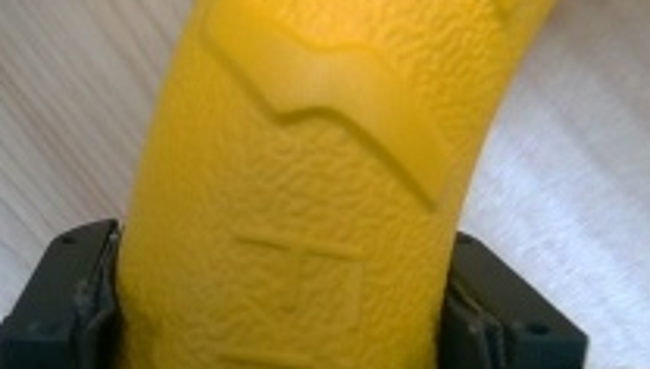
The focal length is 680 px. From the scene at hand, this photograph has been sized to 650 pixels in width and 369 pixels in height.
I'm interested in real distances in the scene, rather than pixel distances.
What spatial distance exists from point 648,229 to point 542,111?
0.103 feet

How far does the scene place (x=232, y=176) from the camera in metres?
0.068

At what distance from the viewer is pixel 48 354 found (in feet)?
0.219

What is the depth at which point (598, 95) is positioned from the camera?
0.153m

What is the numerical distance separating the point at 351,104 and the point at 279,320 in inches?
0.89

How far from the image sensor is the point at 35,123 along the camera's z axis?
0.510 feet

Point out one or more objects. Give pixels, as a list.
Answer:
- yellow ring [292, 295]

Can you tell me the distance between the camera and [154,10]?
15.8 cm

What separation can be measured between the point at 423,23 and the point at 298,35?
0.012m

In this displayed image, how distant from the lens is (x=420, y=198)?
7.3 centimetres

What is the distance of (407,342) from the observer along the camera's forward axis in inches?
2.96

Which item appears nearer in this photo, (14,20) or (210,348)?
(210,348)

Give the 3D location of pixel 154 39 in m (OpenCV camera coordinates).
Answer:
(-0.040, -0.034, 0.157)

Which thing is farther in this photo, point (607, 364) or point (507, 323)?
point (607, 364)

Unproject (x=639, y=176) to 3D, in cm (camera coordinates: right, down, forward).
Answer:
(6.2, -0.1, 15.0)

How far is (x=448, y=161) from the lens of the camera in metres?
0.074

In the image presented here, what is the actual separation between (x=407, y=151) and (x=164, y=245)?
0.089 ft
